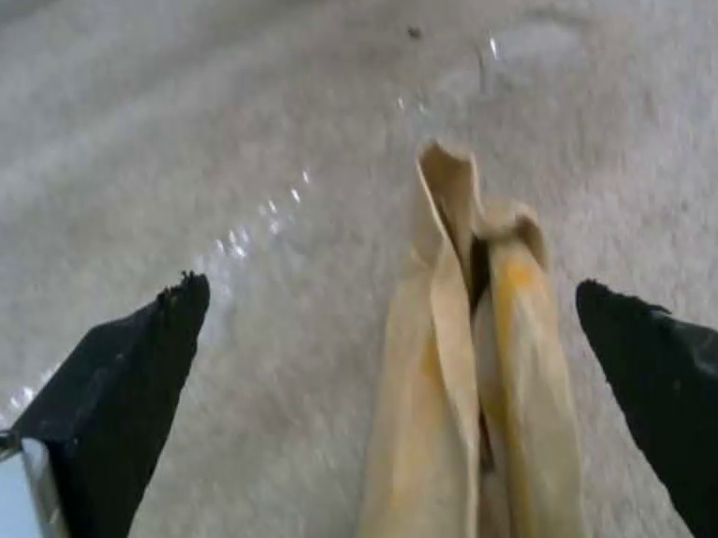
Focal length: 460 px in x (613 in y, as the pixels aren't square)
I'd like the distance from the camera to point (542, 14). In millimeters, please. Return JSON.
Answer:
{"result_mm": 398}
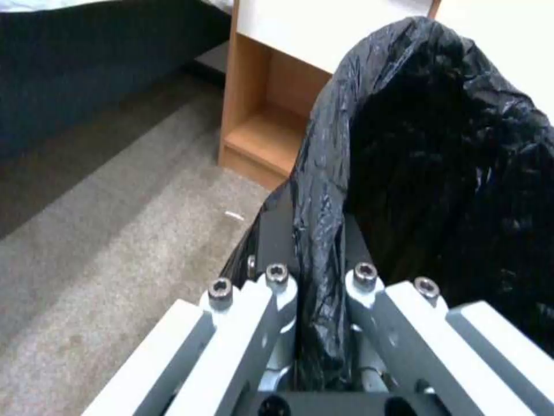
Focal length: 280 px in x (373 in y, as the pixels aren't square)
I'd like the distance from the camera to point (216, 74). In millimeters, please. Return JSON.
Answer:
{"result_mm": 1104}
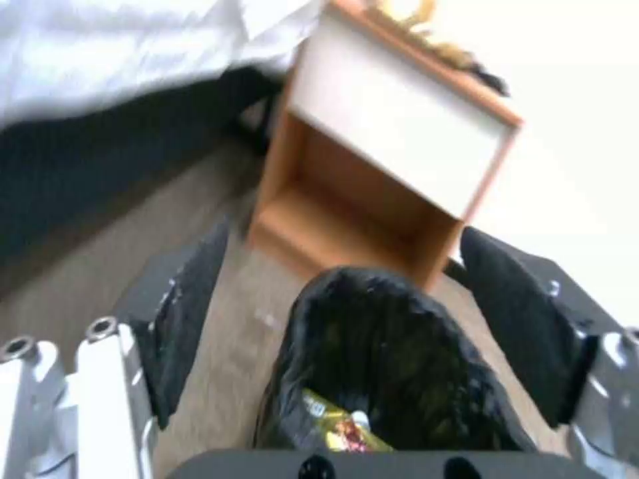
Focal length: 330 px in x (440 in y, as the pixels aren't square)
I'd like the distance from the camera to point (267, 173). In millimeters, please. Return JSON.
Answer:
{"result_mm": 689}
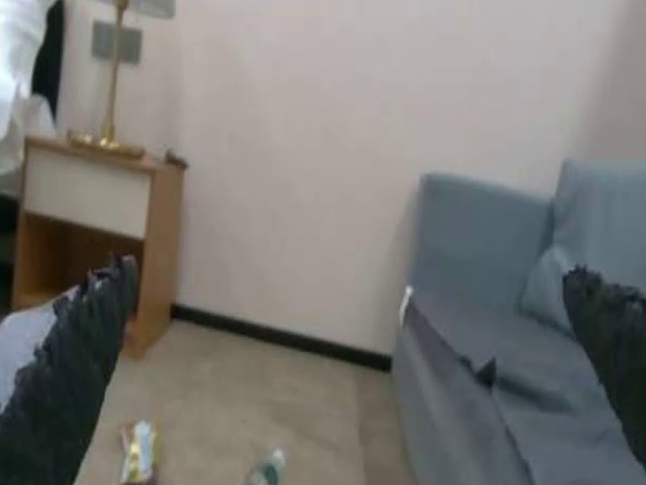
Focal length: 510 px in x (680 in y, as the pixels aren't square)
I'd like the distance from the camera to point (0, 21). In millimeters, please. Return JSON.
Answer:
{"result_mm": 1574}
